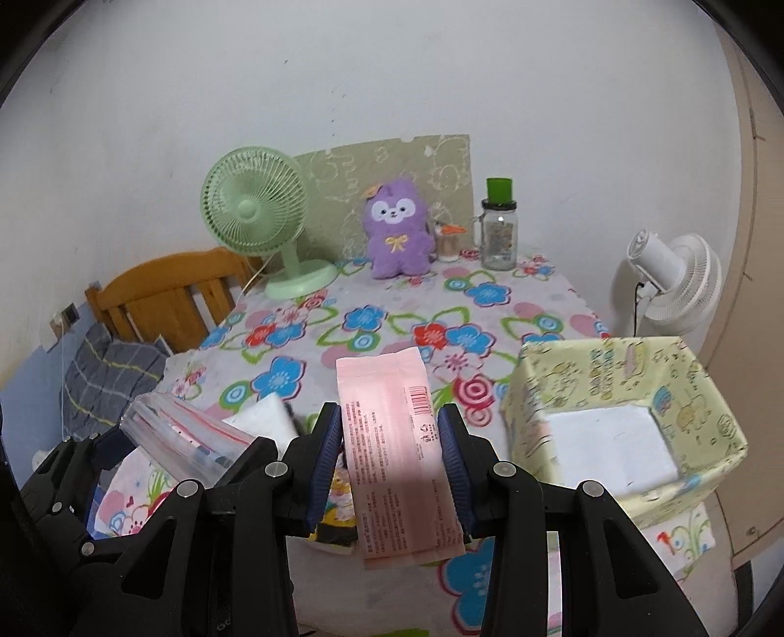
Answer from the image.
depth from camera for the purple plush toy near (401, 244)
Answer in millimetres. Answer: It's about 576 millimetres away.
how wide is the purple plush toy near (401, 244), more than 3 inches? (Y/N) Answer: Y
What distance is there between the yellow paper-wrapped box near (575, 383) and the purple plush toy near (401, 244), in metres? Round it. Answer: Somewhere around 0.43 metres.
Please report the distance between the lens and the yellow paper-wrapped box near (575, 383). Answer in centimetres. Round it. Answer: 24 centimetres.
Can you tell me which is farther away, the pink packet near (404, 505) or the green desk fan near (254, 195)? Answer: The green desk fan is the farther one.
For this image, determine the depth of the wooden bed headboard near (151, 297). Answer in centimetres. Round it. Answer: Roughly 80 centimetres from the viewpoint.
